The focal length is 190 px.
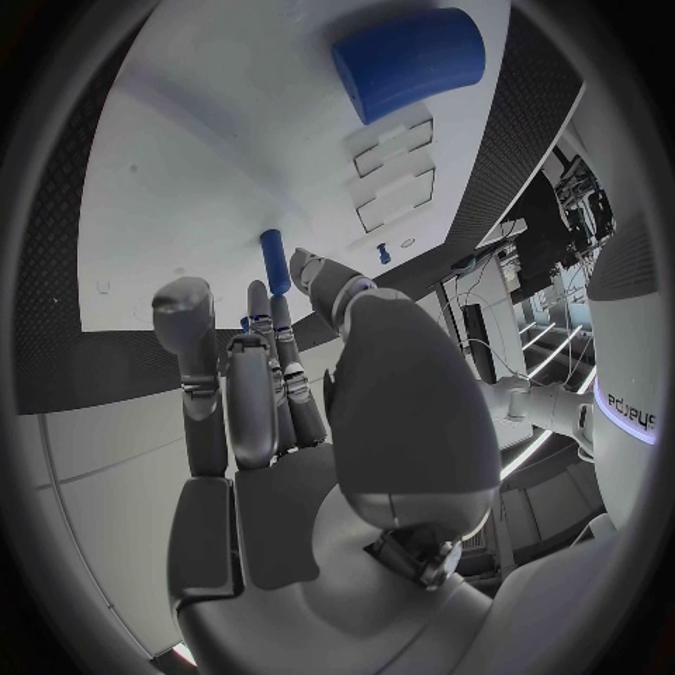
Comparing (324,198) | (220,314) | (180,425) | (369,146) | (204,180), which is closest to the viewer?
(204,180)

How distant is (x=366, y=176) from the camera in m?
0.11

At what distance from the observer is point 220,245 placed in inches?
4.90

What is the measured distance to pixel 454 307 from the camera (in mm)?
1220

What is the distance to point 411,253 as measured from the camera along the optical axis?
311 mm

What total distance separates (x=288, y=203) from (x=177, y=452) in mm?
1285

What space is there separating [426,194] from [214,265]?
19.3 centimetres

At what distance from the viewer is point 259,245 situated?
0.15 metres

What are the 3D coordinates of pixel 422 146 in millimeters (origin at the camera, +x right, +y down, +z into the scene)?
(62, -105, 96)

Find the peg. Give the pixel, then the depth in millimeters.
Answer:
(274,259), 128 millimeters

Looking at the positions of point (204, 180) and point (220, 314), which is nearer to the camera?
point (204, 180)

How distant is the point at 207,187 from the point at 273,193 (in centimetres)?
4.4

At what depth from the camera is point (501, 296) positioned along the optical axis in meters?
1.11

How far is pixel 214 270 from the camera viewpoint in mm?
147

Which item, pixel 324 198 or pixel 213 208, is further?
pixel 324 198

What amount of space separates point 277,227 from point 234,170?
0.06 meters

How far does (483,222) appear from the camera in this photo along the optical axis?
29.2 cm

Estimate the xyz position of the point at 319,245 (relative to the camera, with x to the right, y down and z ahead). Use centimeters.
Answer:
(-1.3, -7.8, 19.2)
